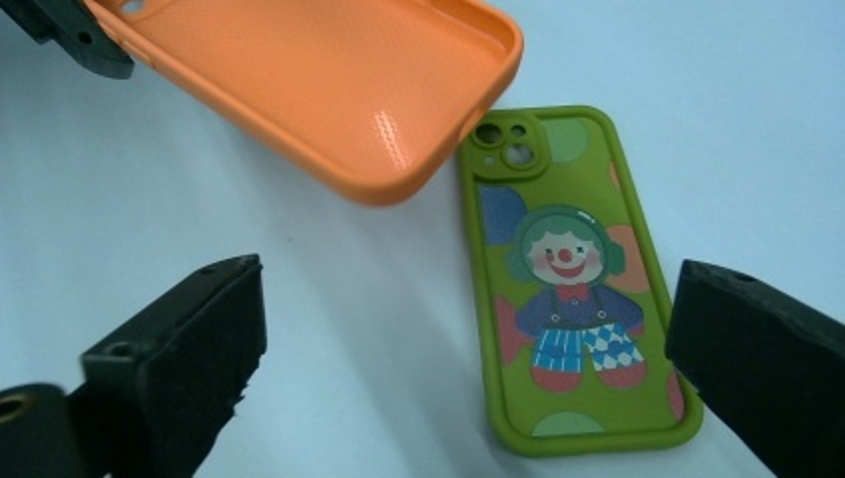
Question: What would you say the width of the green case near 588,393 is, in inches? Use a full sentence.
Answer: The true width of the green case near 588,393 is 2.8 inches.

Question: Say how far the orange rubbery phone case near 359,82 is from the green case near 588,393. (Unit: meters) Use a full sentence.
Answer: Measured point to point, the orange rubbery phone case near 359,82 and the green case near 588,393 are 0.132 meters apart.

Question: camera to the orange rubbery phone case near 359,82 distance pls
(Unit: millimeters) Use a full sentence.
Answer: The depth of the orange rubbery phone case near 359,82 is 133 millimeters.

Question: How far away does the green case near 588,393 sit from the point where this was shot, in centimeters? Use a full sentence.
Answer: Looking through the camera, the green case near 588,393 is about 15.4 centimeters away.

